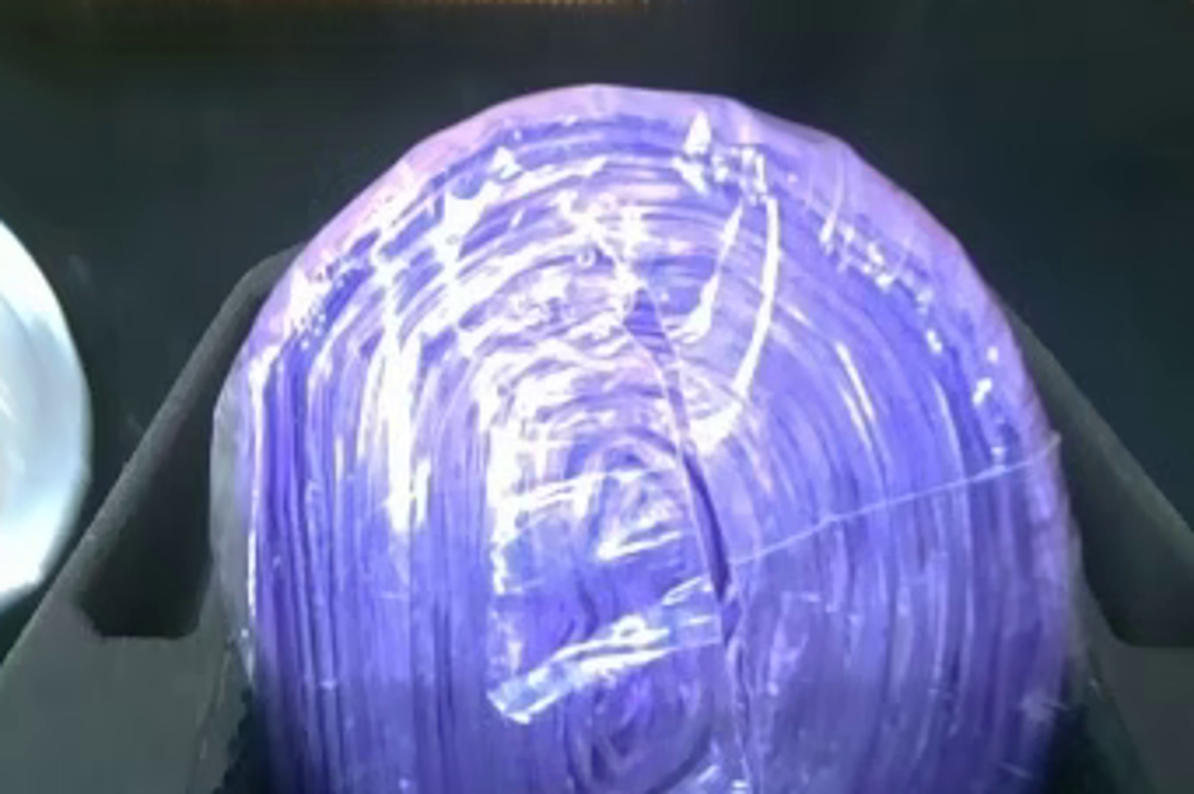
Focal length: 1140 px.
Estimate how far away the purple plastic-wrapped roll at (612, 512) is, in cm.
8.8
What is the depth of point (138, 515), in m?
0.101
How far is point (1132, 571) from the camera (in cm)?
9.6
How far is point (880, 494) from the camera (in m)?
0.083
